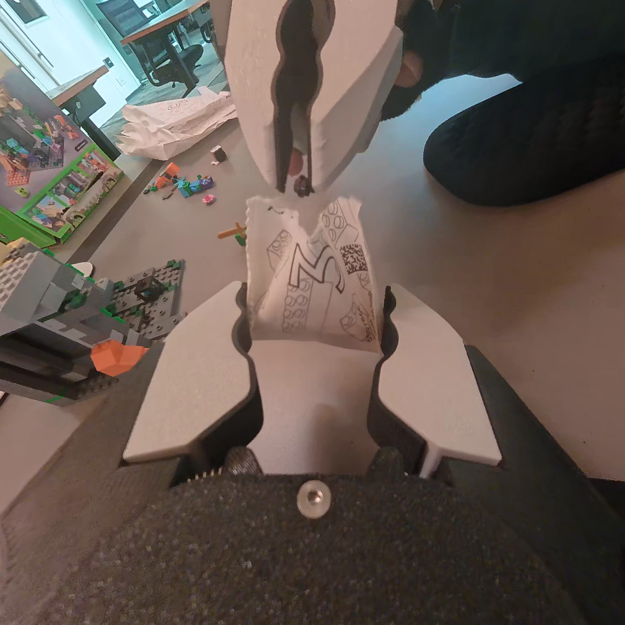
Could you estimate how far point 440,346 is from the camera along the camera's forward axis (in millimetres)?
88

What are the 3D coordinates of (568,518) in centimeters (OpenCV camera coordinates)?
(4.6, 3.7, 5.1)

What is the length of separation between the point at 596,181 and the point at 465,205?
8.0 cm

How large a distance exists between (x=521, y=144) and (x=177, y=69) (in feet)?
11.393

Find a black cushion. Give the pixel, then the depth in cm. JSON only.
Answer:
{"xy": [546, 143], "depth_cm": 19.1}

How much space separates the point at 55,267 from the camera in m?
0.184

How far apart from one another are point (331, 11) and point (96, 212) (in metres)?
0.517

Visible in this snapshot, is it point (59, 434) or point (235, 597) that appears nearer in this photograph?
point (235, 597)

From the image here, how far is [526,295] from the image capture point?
0.523 ft

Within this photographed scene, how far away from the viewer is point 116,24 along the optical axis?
2612mm

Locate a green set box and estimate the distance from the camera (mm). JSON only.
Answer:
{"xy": [38, 169], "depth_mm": 411}

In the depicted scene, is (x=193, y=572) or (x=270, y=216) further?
(x=270, y=216)

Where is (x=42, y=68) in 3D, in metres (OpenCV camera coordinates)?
(-3.607, -3.303, 3.793)

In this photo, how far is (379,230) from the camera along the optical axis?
0.227m

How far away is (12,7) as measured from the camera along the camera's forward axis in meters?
3.515

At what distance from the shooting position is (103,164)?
494 millimetres

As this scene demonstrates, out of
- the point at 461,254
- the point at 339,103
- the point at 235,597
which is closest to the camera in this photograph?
the point at 235,597

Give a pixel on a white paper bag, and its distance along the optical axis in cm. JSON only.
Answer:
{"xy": [310, 270], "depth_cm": 9.7}

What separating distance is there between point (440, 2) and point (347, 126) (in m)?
0.154

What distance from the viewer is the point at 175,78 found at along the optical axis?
272.1cm
